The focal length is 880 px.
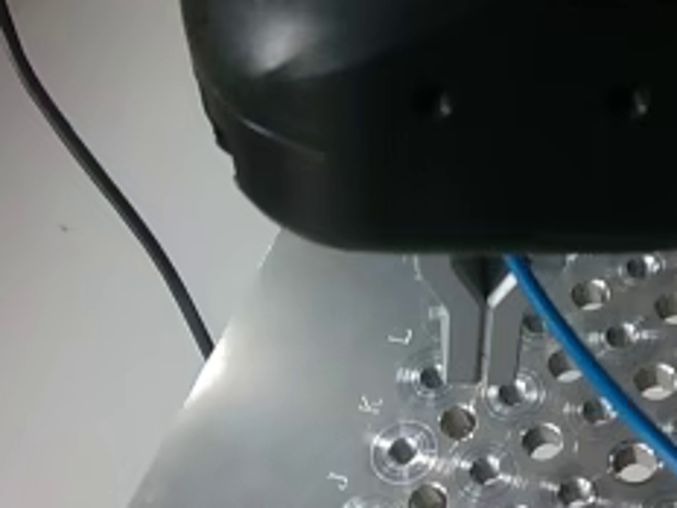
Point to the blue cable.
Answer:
(663, 456)

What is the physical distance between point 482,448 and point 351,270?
66 mm

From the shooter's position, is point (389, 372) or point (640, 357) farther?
point (389, 372)

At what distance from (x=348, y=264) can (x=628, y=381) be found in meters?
0.083

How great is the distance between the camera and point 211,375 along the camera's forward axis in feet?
0.761

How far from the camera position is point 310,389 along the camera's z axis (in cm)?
21.9

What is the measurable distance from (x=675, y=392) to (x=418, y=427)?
0.191 ft

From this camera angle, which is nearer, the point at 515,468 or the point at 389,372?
the point at 515,468

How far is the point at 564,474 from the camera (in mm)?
185

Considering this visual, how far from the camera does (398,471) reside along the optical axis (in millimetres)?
198

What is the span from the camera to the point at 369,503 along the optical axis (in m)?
0.195

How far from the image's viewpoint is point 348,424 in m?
0.209

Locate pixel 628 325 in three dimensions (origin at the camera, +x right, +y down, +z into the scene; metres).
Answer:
(0.067, 0.016, 0.201)

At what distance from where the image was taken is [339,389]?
21.6cm

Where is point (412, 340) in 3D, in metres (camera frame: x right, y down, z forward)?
(0.018, 0.021, 0.218)

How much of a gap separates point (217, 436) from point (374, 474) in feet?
0.142

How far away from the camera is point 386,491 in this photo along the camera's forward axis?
195 mm
